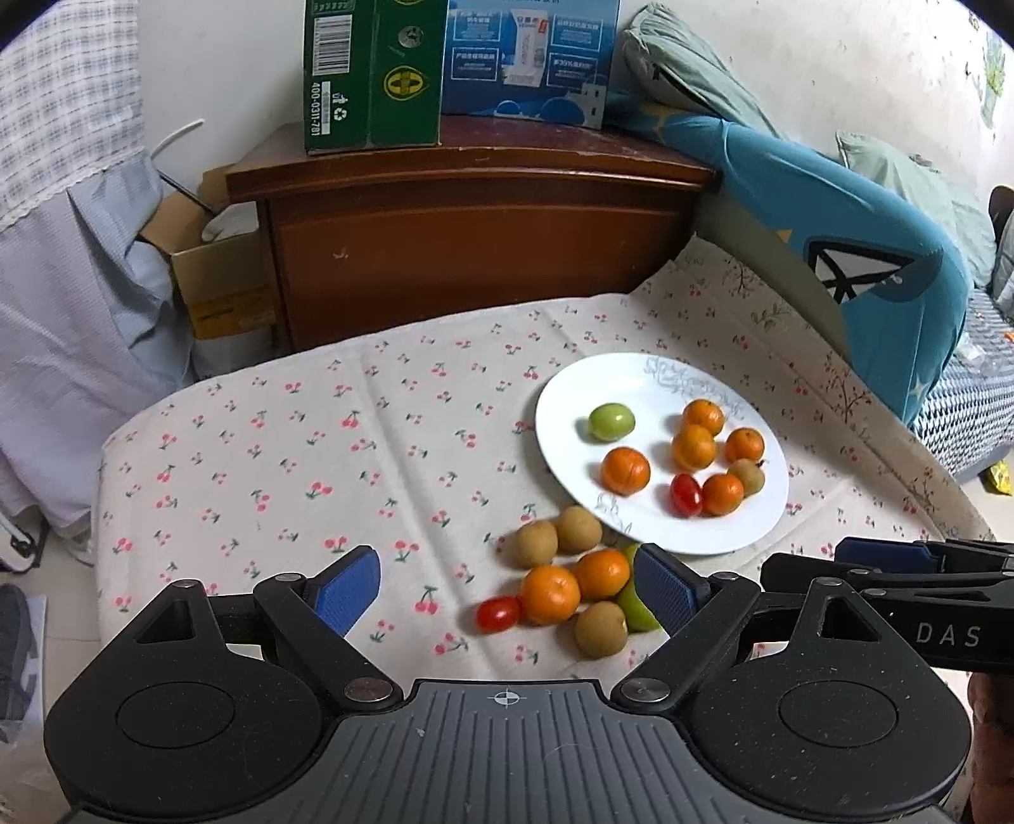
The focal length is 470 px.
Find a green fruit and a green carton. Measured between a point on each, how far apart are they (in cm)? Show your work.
Green fruit: at (611, 421), depth ≈ 33.2 cm
Green carton: at (371, 69), depth ≈ 27.7 cm
Offset in the image plane ≈ 33.1 cm
Depth offset = 33.2 − 27.7 = 5.5 cm
Total distance = √(offset in the image plane² + depth offset²) = √(33.1² + 5.5²) = 33.6 cm
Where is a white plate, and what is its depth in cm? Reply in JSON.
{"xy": [563, 412], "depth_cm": 35.3}
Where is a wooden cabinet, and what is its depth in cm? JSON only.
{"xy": [469, 241], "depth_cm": 42.9}
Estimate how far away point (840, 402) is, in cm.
34.7
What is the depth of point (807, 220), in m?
0.339
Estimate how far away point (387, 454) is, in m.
0.320
